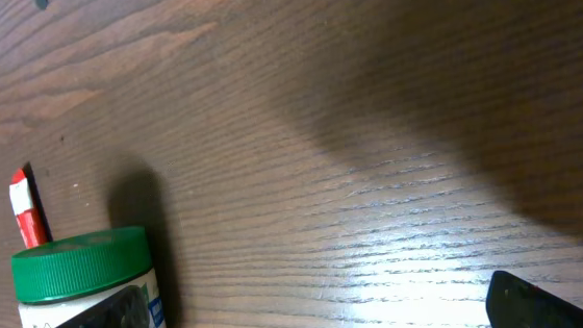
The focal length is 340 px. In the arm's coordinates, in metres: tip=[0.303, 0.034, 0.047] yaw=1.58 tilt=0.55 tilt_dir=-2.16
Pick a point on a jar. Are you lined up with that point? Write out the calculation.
Jar: pixel (82, 275)
Spot straight below the gripper: (371, 248)
Gap right in the picture: about -0.134 m
Gap up in the picture: about -0.020 m
Picture right, in the arm's axes = (cos(yaw), sin(yaw)) = (cos(1.58), sin(1.58)) = (-0.009, 1.000)
Picture up, in the arm's axes = (-sin(yaw), cos(yaw)) = (-1.000, -0.009)
Move = gap right * picture right + gap up * picture up = -0.134 * (-0.009, 1.000) + (-0.020) * (-1.000, -0.009) = (0.021, -0.134) m
New position = tip + move = (0.303, 0.034) + (0.021, -0.134) = (0.324, -0.100) m
Distance to move = sqrt(0.021^2 + (-0.134)^2) = 0.136 m
Lined up (within 0.02 m)? 0.136 >= 0.02, so no
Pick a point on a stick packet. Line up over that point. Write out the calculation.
Stick packet: pixel (25, 207)
Spot straight below the gripper: (371, 248)
Gap right in the picture: about -0.287 m
Gap up in the picture: about -0.006 m, after correcting for the viewing angle (in raw pixels, the point is above the landing spot)
Picture right, in the arm's axes = (cos(yaw), sin(yaw)) = (cos(1.58), sin(1.58)) = (-0.009, 1.000)
Picture up, in the arm's axes = (-sin(yaw), cos(yaw)) = (-1.000, -0.009)
Move = gap right * picture right + gap up * picture up = -0.287 * (-0.009, 1.000) + (-0.006) * (-1.000, -0.009) = (0.009, -0.287) m
New position = tip + move = (0.303, 0.034) + (0.009, -0.287) = (0.312, -0.253) m
Distance to move = sqrt(0.009^2 + (-0.287)^2) = 0.287 m
Lined up before moving (within 0.02 m)? 0.287 >= 0.02, so no
